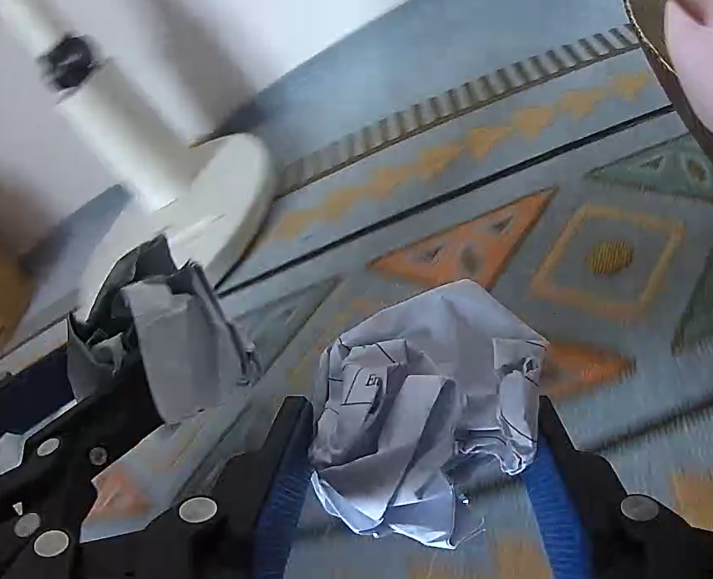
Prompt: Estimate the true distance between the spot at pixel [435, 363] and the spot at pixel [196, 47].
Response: Around 31 cm.

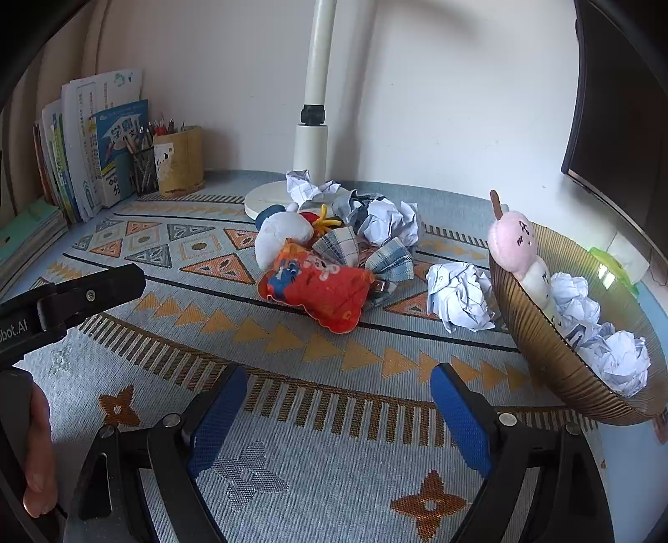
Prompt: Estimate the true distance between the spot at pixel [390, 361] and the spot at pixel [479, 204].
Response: Around 34 cm.

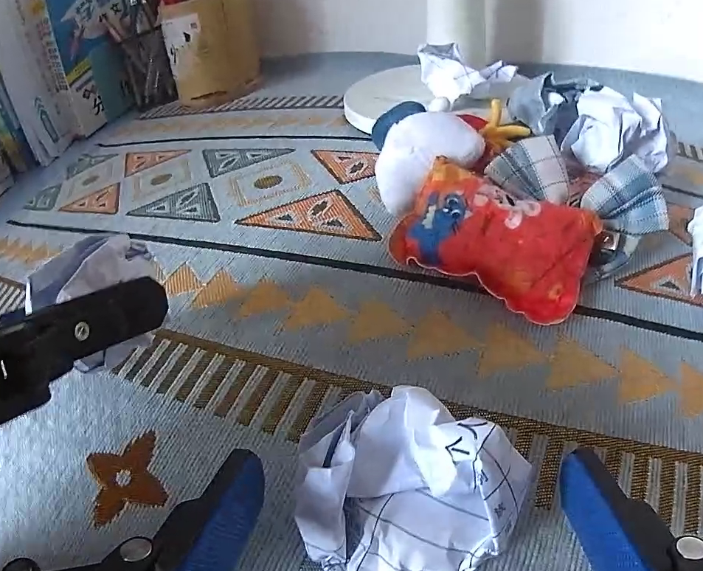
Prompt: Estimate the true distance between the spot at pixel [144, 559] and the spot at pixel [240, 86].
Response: Around 44 cm.

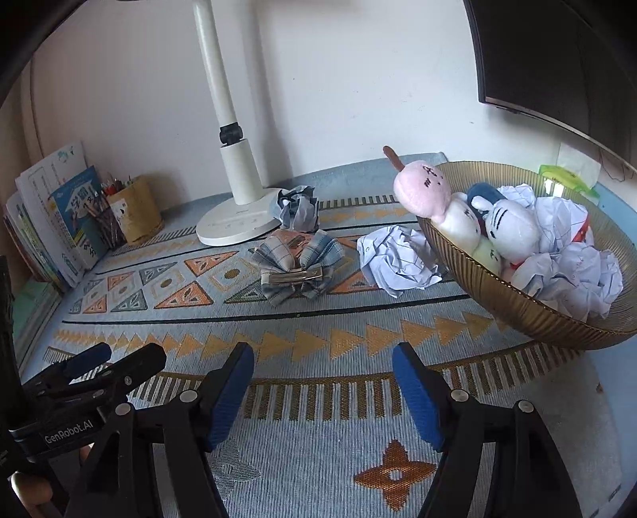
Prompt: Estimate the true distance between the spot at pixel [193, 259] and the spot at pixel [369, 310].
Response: Around 24 cm.

